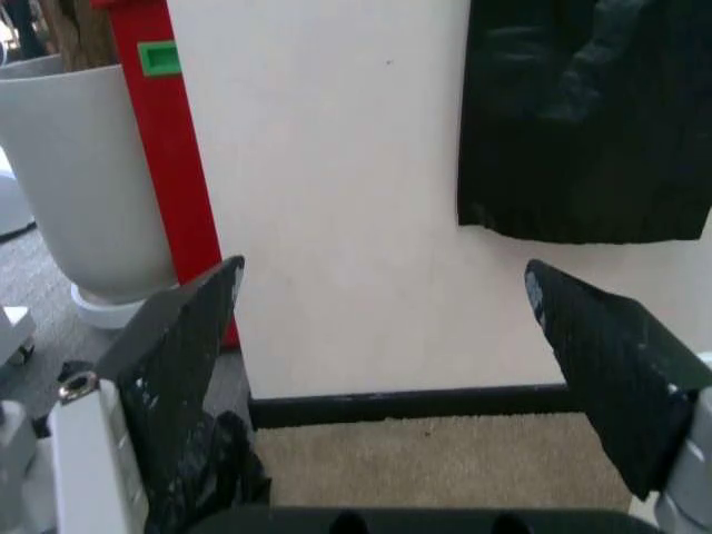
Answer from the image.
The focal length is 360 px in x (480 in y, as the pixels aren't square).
Given point column 641, row 249 and point column 537, row 115, return the one farther from the camera.
A) point column 537, row 115
B) point column 641, row 249
B
please estimate depth for point column 248, row 491
A) 0.60m
B) 0.41m
C) 0.87m
A
Is it point column 261, row 50 or point column 149, row 419 that's closer to the camera?
A) point column 261, row 50
B) point column 149, row 419
B
What depth does the camera see point column 419, row 166 at?
A) 0.88m
B) 0.52m
C) 1.50m
D) 0.31m
B
i need the depth for point column 316, row 26
A) 0.12m
B) 0.45m
C) 0.23m
D) 0.88m
B
how far point column 248, row 491 from point column 316, row 26
A) 0.90m
B) 0.54m
B
distance from point column 149, row 419 to point column 537, row 115?
A) 0.48m
B) 0.16m
C) 0.33m
D) 0.23m
A
